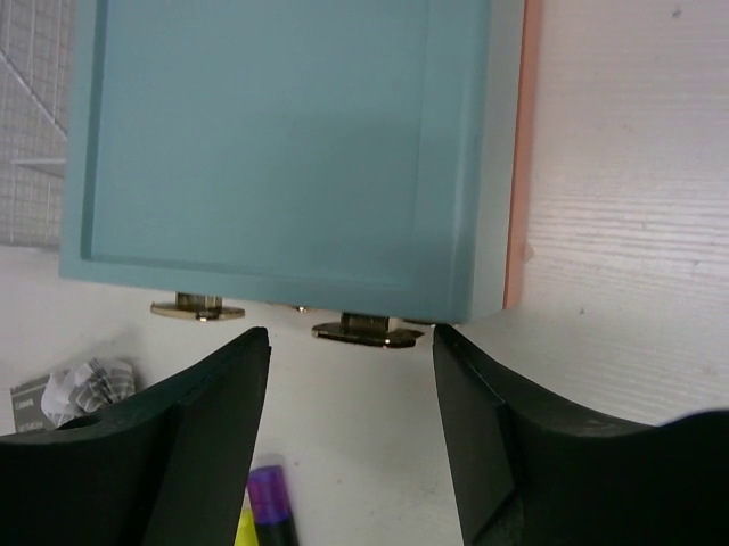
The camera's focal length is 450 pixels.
Is it the case that the spot at pixel (19, 284) lies farther from the camera than the spot at pixel (701, 18)? (Y/N)
Answer:
Y.
Could you estimate how far the spot at pixel (321, 126) is from the camera? (in m) Just the number.
Answer:
0.131
Distance from camera to the spot at pixel (120, 185): does it exceed 0.39 metres? (Y/N)
Answer:
N.
Tell me the distance from the viewpoint to the spot at pixel (598, 386). (in m) Just the number.
Answer:
0.229
Judging by depth only, is the spot at pixel (393, 226) nearer to the viewer than the spot at pixel (58, 300)? (Y/N)
Answer:
Y.
In the actual world, the spot at pixel (321, 126) is how far from the spot at pixel (701, 18)? (in m) Just the number.
Answer:
0.207
distance the spot at pixel (19, 284) and the spot at pixel (58, 300)
(in m) Just the number.
Answer:
0.064
